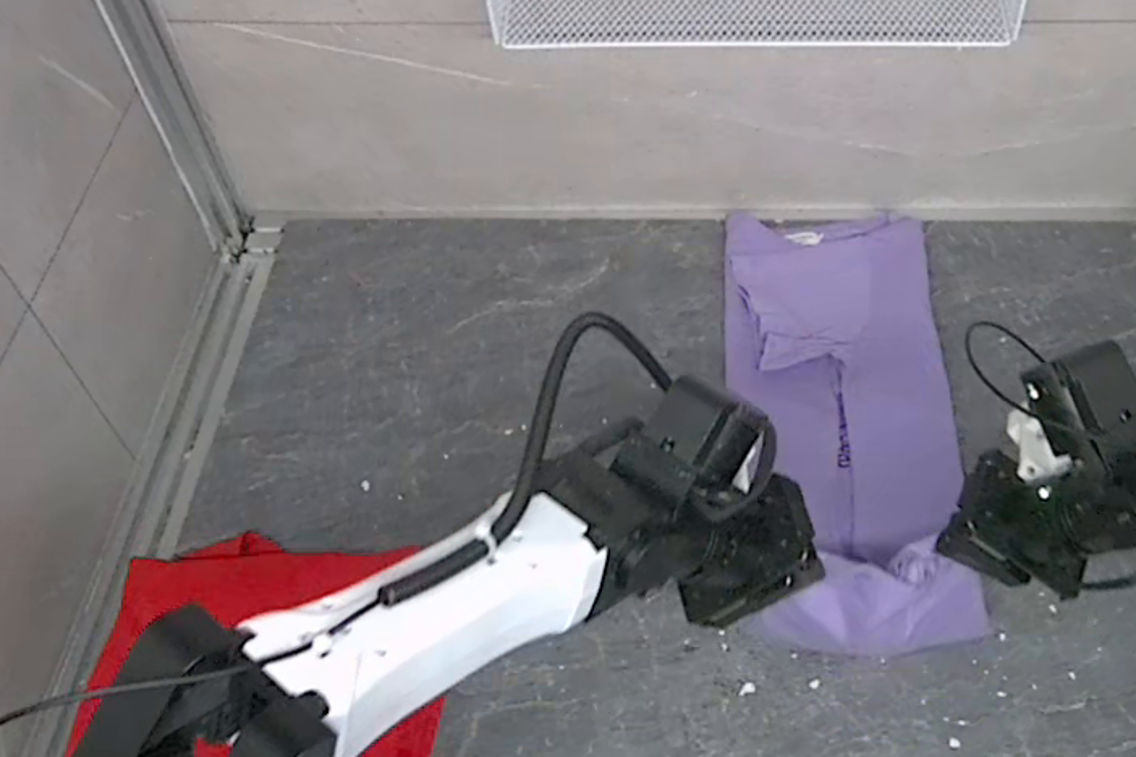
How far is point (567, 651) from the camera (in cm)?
93.2
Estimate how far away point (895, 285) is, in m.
1.165
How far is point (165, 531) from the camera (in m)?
1.019
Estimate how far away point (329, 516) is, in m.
1.009
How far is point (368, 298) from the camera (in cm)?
116.5
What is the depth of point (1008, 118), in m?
1.175
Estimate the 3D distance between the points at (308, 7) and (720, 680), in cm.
69.7
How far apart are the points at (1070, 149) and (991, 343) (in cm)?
23.5
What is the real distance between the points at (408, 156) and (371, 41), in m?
0.144
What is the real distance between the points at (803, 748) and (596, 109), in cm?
62.8
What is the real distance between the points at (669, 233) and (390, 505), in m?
0.392
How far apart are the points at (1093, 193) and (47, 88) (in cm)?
98.7
